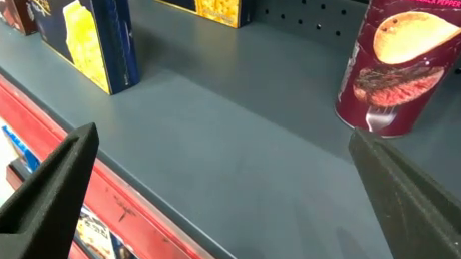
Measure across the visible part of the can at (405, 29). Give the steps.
Physical span ≈ 7.6 cm
Edges: (369, 7), (455, 60)
Apparent span = √((455 - 369)² + (60 - 7)²) = 101 px
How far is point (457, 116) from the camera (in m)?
0.326
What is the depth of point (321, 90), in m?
0.343
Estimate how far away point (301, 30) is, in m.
0.429
